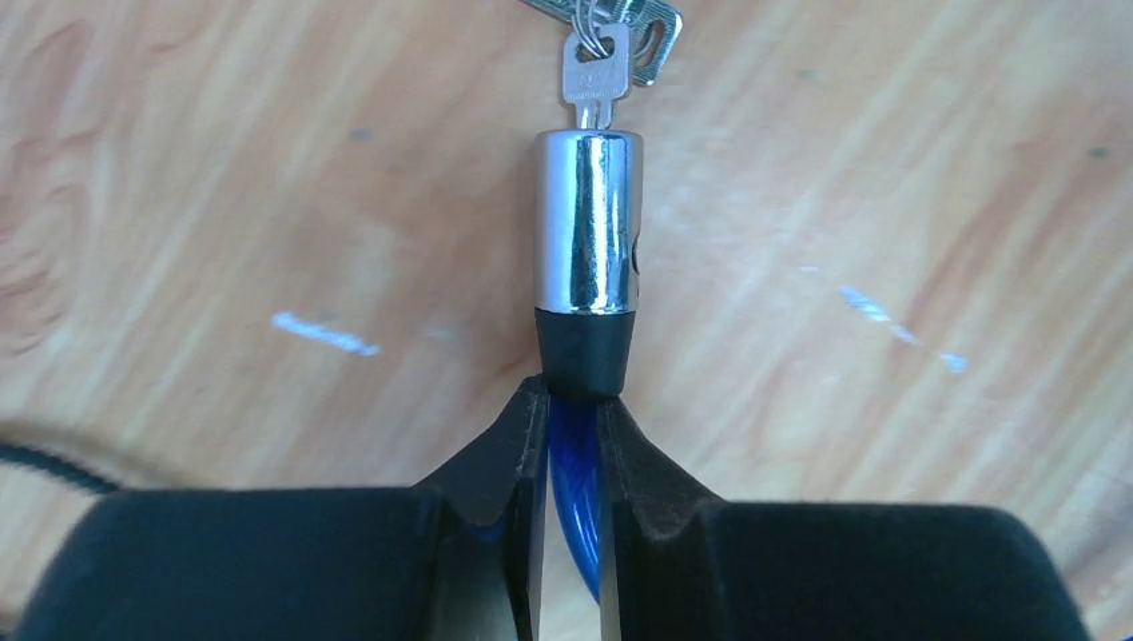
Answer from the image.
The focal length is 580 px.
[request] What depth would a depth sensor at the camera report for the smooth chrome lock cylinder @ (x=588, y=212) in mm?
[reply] 123 millimetres
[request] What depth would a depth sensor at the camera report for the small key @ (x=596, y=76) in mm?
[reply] 133 millimetres
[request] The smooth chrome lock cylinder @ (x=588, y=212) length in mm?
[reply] 59 millimetres
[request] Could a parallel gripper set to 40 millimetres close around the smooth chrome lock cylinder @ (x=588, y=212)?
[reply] Yep
